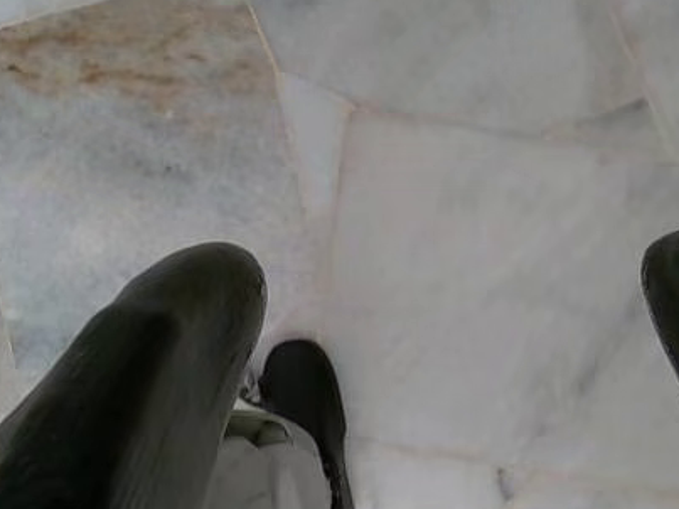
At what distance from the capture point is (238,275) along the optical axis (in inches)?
3.94

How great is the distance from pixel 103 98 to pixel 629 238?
0.536 m

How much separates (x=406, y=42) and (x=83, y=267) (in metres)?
0.389

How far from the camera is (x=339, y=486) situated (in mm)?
625

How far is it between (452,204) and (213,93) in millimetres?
260

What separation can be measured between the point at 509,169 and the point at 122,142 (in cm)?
38.3

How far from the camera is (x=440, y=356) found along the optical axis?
654mm

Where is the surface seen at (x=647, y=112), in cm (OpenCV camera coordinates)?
(30.1, -13.9, 65.0)

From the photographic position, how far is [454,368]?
652mm

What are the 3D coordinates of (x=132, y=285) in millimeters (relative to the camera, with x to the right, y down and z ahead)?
(-29, 4, 96)

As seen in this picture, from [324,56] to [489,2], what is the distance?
0.557 feet

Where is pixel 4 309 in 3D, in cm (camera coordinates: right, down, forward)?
(-33.4, 5.5, 69.1)

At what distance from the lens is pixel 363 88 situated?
2.206ft

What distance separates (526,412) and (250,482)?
45.1cm

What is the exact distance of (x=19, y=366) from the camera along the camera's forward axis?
689 millimetres

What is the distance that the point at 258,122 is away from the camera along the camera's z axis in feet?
2.229

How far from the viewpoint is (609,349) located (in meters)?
0.641

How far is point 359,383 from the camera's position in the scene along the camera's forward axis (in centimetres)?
66.1
